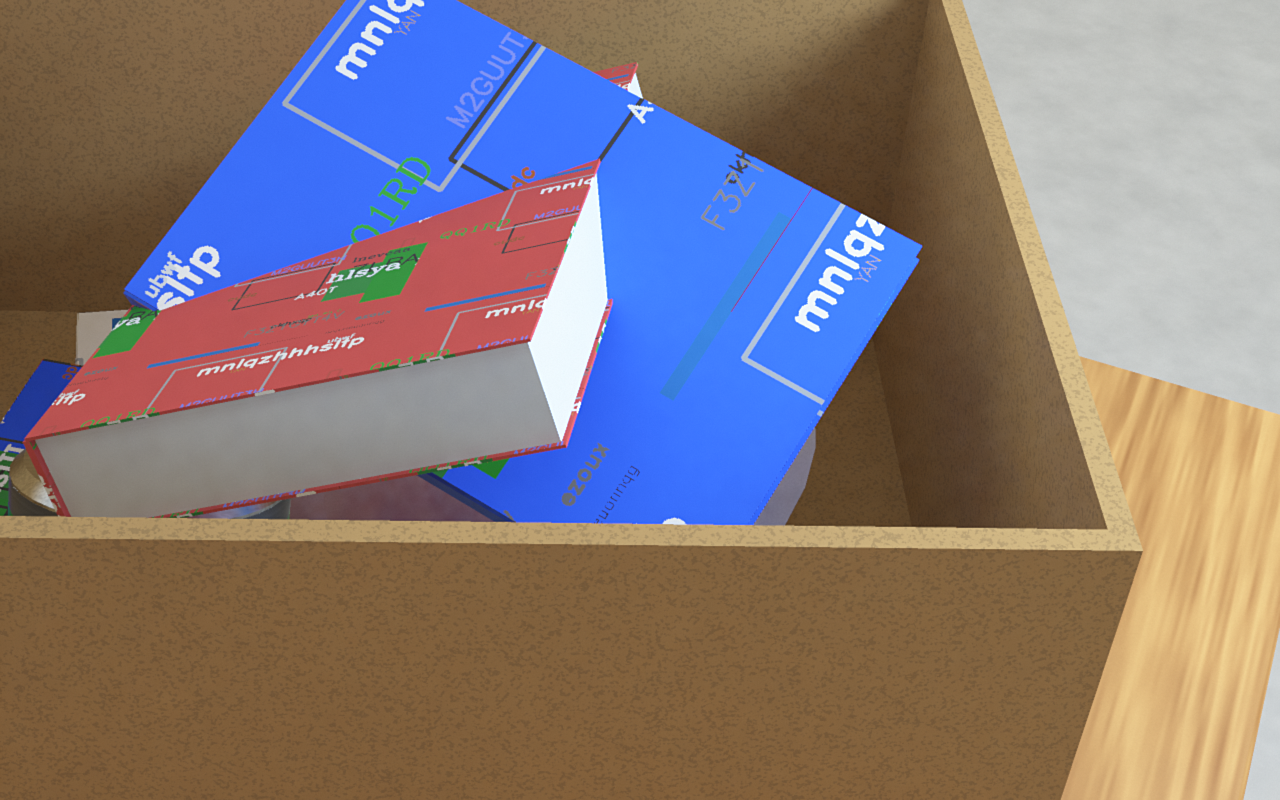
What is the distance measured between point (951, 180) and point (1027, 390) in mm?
126

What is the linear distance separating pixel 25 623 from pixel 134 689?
3.5 cm

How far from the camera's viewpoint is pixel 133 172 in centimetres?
75.6

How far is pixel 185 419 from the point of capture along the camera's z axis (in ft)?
1.74

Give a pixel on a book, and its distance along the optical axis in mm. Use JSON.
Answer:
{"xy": [682, 243], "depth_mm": 599}

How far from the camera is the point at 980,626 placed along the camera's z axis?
51.2 cm

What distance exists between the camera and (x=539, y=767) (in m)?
0.54

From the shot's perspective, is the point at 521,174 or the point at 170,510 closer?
the point at 170,510

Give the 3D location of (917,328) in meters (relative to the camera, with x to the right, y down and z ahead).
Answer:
(0.104, -0.027, 0.732)

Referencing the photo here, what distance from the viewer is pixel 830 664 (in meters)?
0.52

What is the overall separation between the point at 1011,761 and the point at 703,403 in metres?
0.14

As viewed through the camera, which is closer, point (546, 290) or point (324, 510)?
point (546, 290)

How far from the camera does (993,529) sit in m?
0.50

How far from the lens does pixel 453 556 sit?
486mm

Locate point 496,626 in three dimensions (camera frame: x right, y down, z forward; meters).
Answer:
(-0.037, 0.058, 0.504)

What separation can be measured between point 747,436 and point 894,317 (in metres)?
0.21

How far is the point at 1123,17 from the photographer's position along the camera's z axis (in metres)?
2.35

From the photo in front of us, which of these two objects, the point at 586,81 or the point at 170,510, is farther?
the point at 586,81
